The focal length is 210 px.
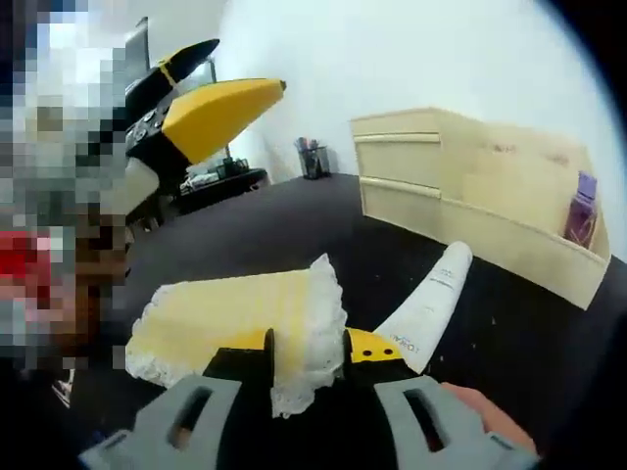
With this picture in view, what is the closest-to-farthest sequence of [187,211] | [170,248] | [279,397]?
[279,397] < [170,248] < [187,211]

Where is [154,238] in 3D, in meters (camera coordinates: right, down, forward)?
(-0.409, 0.011, 0.427)

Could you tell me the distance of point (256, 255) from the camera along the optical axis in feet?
0.851

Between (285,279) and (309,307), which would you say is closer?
(309,307)

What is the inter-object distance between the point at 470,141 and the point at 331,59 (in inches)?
21.65

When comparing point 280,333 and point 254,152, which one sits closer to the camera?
point 280,333

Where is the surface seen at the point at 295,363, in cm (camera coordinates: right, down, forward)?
(-0.9, 7.1, 9.8)

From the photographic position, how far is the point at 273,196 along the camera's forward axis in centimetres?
53.0

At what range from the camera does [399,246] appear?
0.219 m

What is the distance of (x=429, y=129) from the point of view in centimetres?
16.4

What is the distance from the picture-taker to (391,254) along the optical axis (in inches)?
8.23

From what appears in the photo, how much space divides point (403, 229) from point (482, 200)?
0.387ft

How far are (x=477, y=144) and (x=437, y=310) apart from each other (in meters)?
0.147

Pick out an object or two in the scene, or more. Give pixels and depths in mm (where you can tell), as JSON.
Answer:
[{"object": "purple bottle", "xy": [585, 208]}, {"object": "monitor", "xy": [142, 44]}, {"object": "black table", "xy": [245, 235], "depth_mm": 326}, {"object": "white cosmetic tube", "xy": [429, 300], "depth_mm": 123}, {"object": "lace-edged yellow cloth", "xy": [230, 315]}, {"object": "dark pen holder", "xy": [313, 158], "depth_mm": 627}]

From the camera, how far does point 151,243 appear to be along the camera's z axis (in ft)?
1.301

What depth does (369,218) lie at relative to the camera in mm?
298

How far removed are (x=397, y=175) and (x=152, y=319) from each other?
1.012 ft

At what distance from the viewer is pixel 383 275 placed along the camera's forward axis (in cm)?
18.1
